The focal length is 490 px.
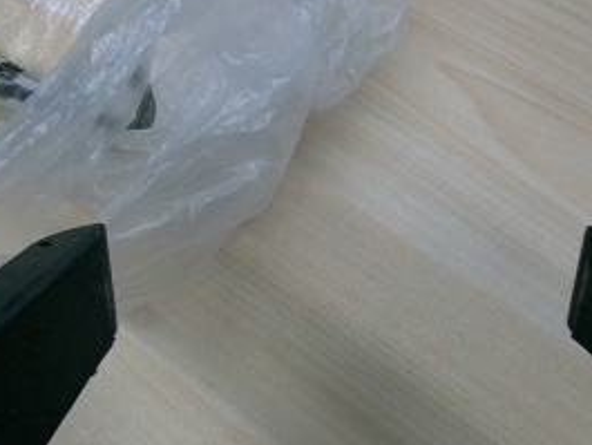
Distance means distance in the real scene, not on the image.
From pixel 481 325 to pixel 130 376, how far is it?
115mm

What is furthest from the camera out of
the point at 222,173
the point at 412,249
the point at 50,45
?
the point at 50,45

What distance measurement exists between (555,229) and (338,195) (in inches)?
3.04

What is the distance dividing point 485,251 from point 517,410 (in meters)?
0.051

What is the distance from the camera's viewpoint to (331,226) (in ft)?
0.560

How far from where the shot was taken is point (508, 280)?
16.5cm

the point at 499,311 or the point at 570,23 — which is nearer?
the point at 499,311

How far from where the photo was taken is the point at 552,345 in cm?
15.8

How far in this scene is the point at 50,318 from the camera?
0.239 feet

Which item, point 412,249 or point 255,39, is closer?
point 255,39

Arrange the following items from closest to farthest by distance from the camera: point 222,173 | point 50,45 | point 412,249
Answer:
point 222,173 < point 412,249 < point 50,45

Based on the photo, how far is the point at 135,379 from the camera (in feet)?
0.512

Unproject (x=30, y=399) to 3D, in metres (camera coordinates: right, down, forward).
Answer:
(-0.038, 0.025, 0.069)

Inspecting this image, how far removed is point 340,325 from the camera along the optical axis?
0.161 metres

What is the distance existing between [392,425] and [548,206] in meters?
0.094

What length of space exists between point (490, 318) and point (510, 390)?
23 mm

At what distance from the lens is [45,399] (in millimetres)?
73

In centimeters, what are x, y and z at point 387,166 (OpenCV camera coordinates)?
(3.4, -2.0, 17.7)

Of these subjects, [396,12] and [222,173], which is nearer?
[222,173]

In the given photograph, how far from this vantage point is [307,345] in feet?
0.521

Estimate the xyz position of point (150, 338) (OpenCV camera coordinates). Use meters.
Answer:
(-0.047, 0.038, 0.160)

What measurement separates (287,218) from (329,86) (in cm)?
5.2

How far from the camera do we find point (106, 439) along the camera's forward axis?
0.496 feet
